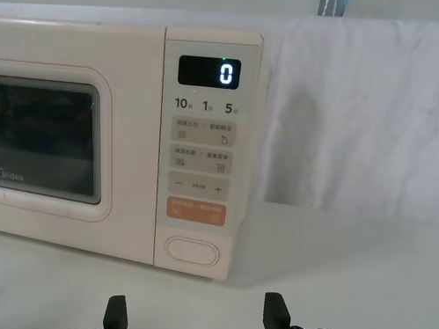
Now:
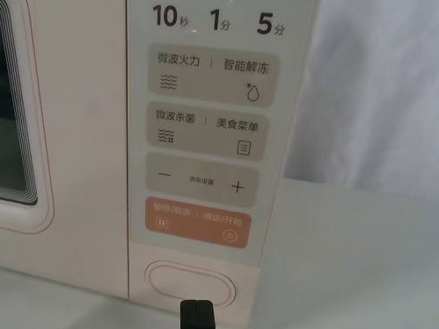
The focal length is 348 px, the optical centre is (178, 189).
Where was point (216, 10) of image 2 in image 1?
[206, 102]
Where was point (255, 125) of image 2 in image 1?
[226, 156]
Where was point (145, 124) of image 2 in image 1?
[169, 155]
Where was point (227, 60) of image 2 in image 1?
[211, 124]
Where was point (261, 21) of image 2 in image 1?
[227, 107]
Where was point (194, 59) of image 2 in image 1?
[195, 123]
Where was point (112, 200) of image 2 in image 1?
[147, 199]
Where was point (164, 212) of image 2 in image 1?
[178, 205]
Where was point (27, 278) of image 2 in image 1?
[85, 256]
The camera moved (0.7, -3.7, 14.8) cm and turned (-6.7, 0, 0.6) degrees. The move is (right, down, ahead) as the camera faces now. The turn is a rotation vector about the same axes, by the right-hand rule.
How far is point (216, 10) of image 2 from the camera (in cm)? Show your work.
Match in image 1: (206, 102)
Lens distortion: small
Corrected for the turn = (206, 102) rotated by (6.7, 0, -0.6) degrees = (206, 57)
Disparity in y = 57 - 10 = 47 px
Pixels from centre = 57 - 189 = -132 px
Depth = (focal length * move down - pixels from centre * move ahead) / disparity = (348 * (-3.7) - (-132) * 14.8) / 47 = (-1287.6 - (-1953.6)) / 47 = 666 / 47 = 14.2 cm
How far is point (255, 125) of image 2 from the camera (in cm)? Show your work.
Match in image 1: (226, 156)
Lens distortion: small
Corrected for the turn = (226, 156) rotated by (6.7, 0, -0.6) degrees = (226, 114)
Disparity in x = 226 - 255 = -29 px
Pixels from centre = 226 - 178 = 48 px
Depth = (focal length * move right - pixels from centre * move ahead) / disparity = (348 * 0.7 - 48 * 14.8) / (-29) = (243.6 - 710.4) / (-29) = -466.8 / (-29) = 16.1 cm
